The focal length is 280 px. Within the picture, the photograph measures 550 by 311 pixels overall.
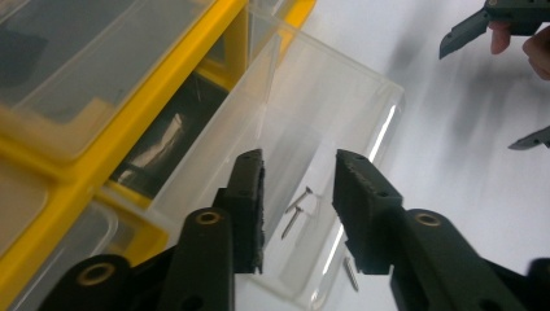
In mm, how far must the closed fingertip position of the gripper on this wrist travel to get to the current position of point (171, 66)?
68

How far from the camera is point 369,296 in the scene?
0.209 metres

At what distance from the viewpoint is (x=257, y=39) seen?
0.588 feet

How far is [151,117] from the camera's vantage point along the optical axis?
0.373 ft

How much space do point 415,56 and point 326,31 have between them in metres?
0.099

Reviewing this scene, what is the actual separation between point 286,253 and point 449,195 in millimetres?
154

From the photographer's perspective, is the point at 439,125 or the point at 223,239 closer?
the point at 223,239

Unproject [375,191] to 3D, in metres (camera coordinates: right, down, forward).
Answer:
(0.027, 0.010, 0.076)

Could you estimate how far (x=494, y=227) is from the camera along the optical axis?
9.46 inches

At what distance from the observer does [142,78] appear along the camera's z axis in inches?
4.21

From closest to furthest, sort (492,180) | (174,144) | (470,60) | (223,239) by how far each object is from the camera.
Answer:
(223,239) → (174,144) → (492,180) → (470,60)

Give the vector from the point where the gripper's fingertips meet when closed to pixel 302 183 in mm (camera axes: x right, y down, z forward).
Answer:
(13, 15, 121)

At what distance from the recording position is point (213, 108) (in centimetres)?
21.7

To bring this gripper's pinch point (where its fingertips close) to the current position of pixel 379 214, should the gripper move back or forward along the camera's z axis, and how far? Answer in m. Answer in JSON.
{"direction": "back", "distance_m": 0.041}

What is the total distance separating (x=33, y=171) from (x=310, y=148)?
0.638 feet

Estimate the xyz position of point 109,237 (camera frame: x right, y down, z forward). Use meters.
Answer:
(-0.068, 0.034, 0.114)

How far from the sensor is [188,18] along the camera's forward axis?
12.0cm

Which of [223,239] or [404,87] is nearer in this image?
[223,239]

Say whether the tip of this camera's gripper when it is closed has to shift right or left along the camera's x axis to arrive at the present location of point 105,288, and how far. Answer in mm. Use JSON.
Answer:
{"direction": "left", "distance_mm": 40}

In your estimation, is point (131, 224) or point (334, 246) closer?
point (334, 246)

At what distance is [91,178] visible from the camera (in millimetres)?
98

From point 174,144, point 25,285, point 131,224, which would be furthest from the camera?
point 174,144

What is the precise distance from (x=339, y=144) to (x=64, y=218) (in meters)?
0.205

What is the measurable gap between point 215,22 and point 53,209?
0.320 feet

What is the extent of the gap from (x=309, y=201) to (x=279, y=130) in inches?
2.65

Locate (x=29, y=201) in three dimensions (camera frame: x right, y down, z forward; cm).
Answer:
(-7.4, 1.4, 8.4)

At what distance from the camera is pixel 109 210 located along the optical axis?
4.50 inches
